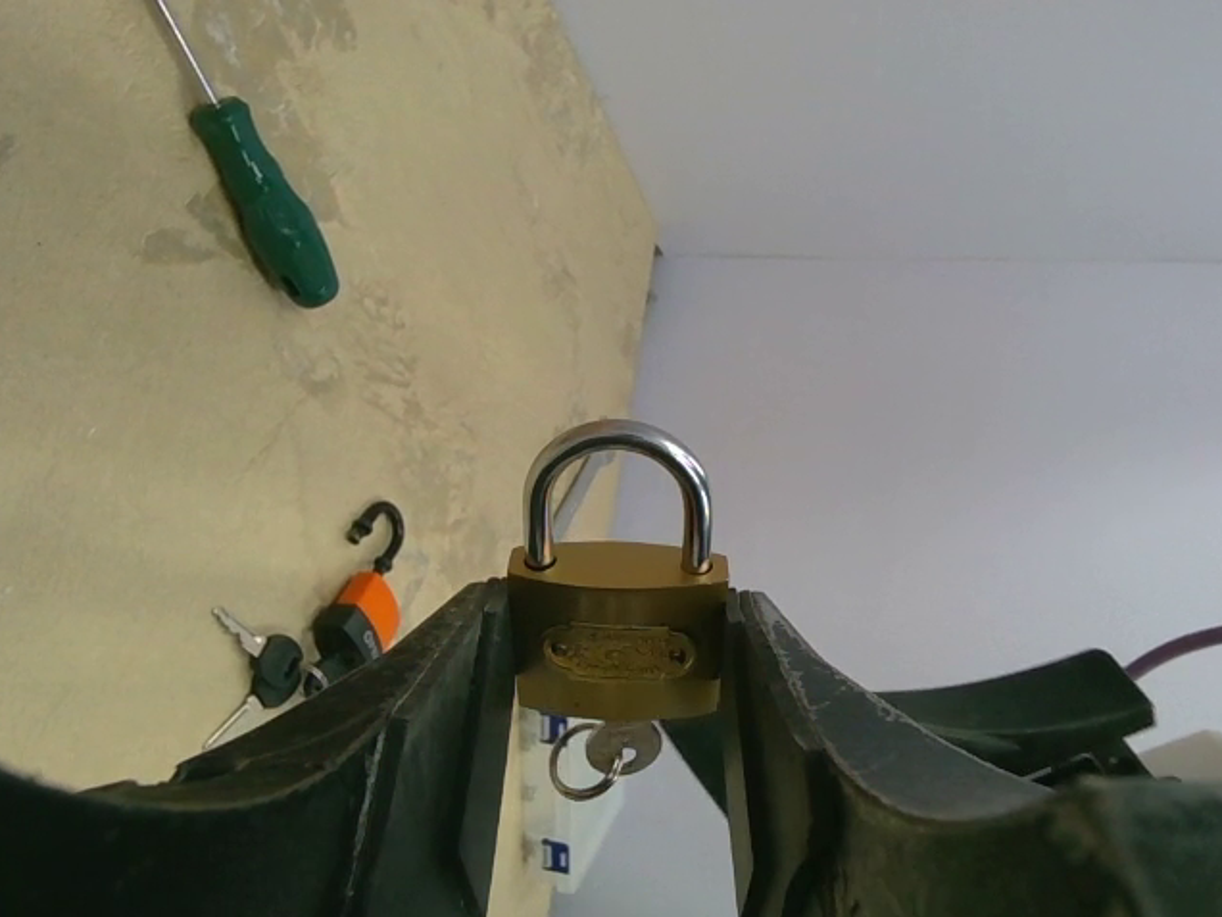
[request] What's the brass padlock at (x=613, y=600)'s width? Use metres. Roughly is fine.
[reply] 0.04
